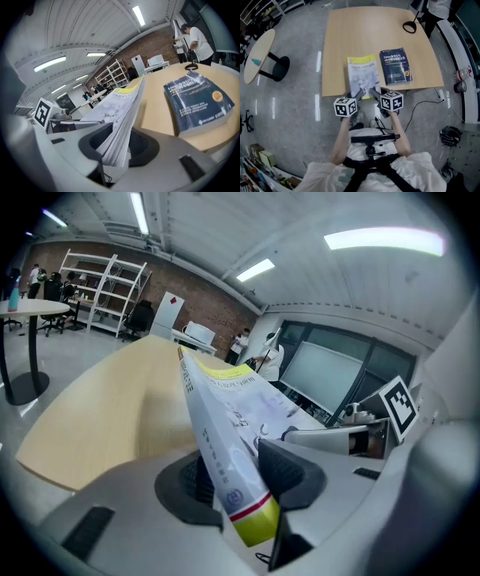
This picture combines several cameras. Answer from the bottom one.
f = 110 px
Work out how far the brick wall located at [209, 305] is from the camera's viewpoint.
A: 3.1 m B: 0.8 m C: 1.6 m
Answer: A: 3.1 m
Can you estimate how far the brick wall located at [209, 305] is from the spot at pixel [270, 282]?
A: 3.3 m B: 1.9 m
Answer: B: 1.9 m
please estimate depth for the spot at pixel [325, 293]
A: 11.6 m B: 1.6 m C: 5.9 m D: 3.0 m
Answer: B: 1.6 m
If I'm looking through this camera, how far away is the spot at pixel [270, 282]?
A: 3.1 m B: 2.2 m
Answer: B: 2.2 m
How far is the spot at pixel [215, 296] from where the picture was taken?
A: 3.0 m B: 4.7 m
Answer: A: 3.0 m
How much extra depth does the spot at pixel [271, 311] have over the spot at pixel [158, 378]?
A: 1.5 m B: 3.0 m C: 0.7 m D: 6.2 m
Answer: B: 3.0 m
